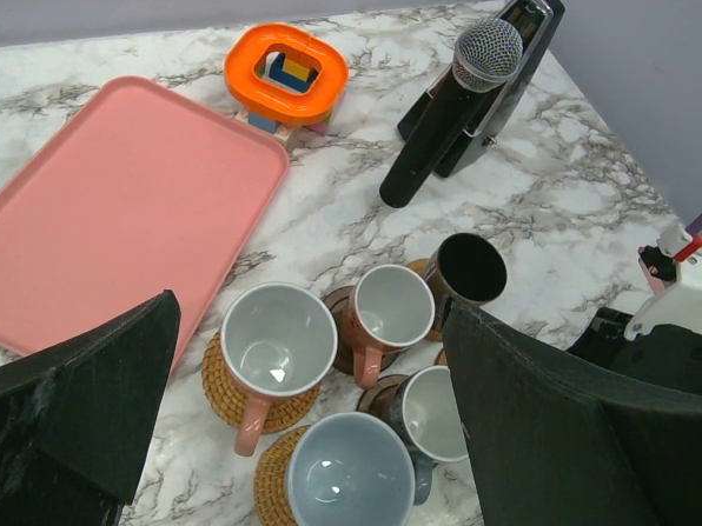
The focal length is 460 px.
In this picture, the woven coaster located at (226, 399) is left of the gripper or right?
left
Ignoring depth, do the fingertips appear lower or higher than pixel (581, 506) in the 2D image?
higher
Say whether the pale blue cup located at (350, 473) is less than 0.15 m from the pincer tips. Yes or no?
no
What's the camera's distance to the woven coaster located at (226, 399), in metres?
0.394 m
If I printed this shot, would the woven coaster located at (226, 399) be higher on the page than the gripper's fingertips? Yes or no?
no
